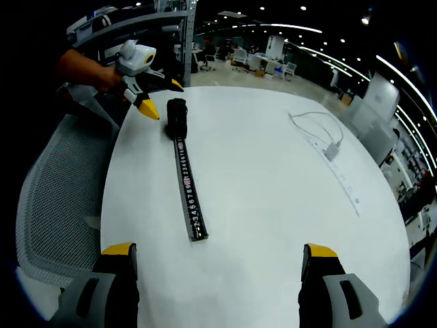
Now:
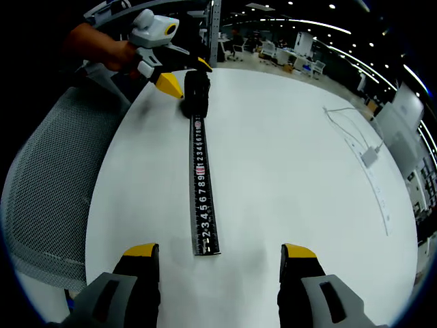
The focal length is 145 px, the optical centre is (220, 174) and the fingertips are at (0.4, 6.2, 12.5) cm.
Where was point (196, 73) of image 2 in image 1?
[175, 102]
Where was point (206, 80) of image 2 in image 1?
[184, 108]
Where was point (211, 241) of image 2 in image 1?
[201, 228]
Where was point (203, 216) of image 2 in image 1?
[193, 213]
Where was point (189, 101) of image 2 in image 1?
[171, 126]
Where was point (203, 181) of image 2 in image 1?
[190, 189]
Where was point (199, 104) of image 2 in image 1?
[180, 126]
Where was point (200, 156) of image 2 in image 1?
[185, 170]
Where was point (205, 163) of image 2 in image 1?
[189, 176]
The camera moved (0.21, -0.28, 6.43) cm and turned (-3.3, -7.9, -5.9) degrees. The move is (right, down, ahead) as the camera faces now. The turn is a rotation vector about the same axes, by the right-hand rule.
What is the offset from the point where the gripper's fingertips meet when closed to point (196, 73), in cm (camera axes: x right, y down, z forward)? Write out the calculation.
Match in image 1: (175, 102)
Lens distortion: too large to triangulate
Depth ≈ 21.1 cm
Right of the camera ≈ -4.3 cm
Down from the camera ≈ -18.1 cm
From the fingertips = (right, down, depth) − fingertips = (-4.3, -18.1, 21.1) − (0.4, 6.2, 12.5) = (-4.7, -24.3, 8.6) cm
Would closing now pinch that exact spot? no
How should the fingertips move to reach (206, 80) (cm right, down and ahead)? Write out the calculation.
Match in image 1: (184, 108)
Lens distortion: too large to triangulate
Depth ≈ 21.7 cm
Right of the camera ≈ -2.4 cm
Down from the camera ≈ -16.7 cm
From the fingertips = (right, down, depth) − fingertips = (-2.4, -16.7, 21.7) − (0.4, 6.2, 12.5) = (-2.8, -22.9, 9.2) cm
Would closing now pinch that exact spot? no
